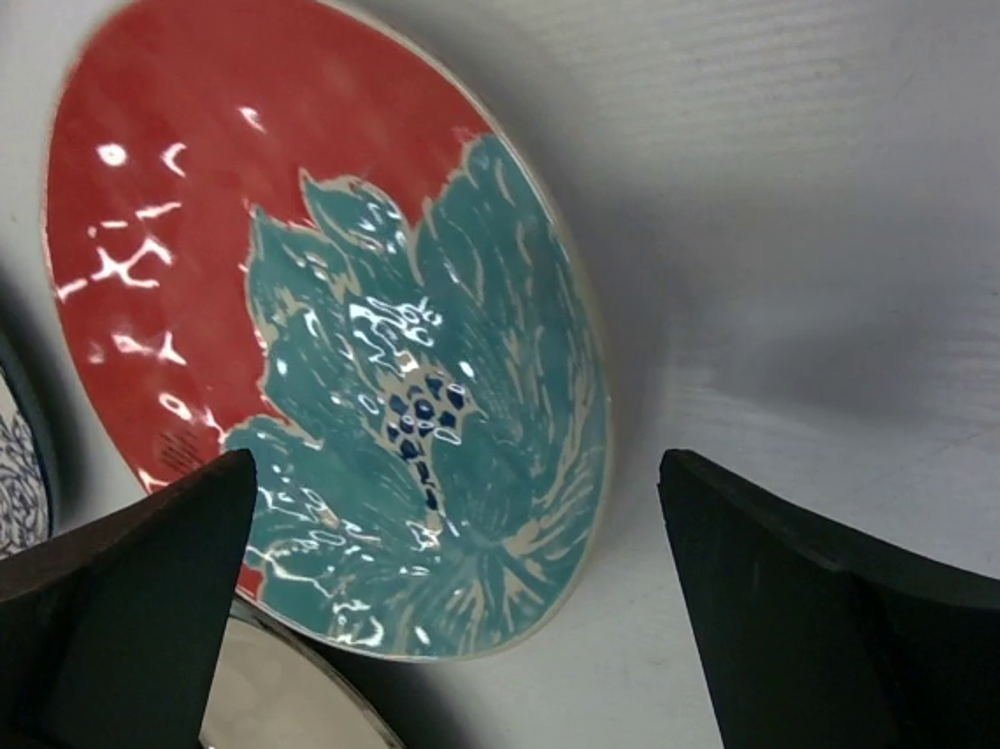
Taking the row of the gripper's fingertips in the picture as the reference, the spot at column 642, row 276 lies above it.
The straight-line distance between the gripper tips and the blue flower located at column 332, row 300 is 3.0 inches.
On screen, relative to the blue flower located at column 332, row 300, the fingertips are lower.
